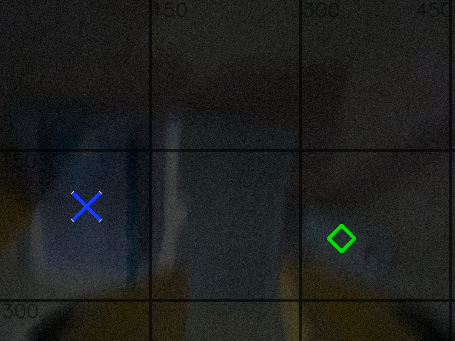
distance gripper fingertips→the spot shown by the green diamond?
8.8cm.
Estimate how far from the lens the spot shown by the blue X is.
15.3cm.
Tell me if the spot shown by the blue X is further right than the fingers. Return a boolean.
False
